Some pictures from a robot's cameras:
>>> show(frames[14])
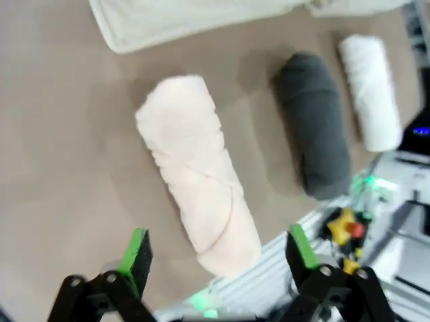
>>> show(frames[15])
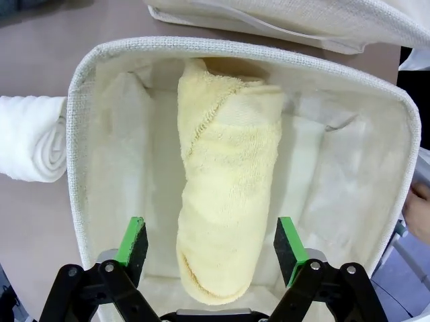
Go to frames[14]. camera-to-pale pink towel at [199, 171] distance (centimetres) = 22
